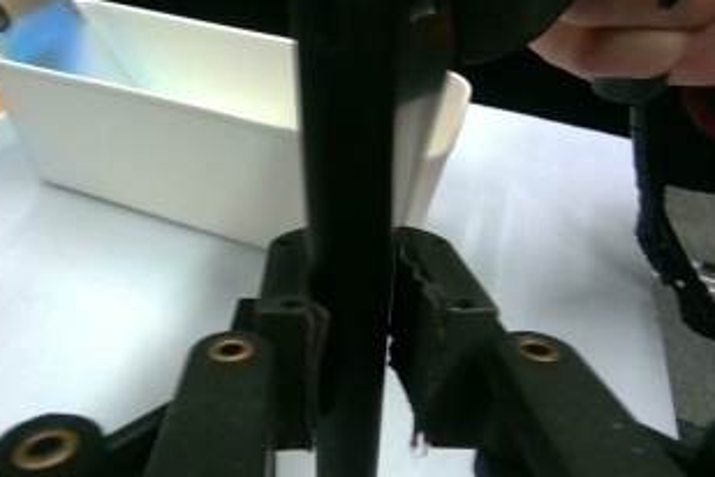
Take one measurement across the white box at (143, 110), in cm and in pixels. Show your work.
Actual span ≈ 12.7 cm
Endpoints: (124, 204), (163, 14)
Span in pixels = √((163 - 124)² + (204 - 14)²) = 194 px
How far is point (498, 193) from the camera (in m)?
0.36
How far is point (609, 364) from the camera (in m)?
0.27
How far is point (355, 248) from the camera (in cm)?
7.6
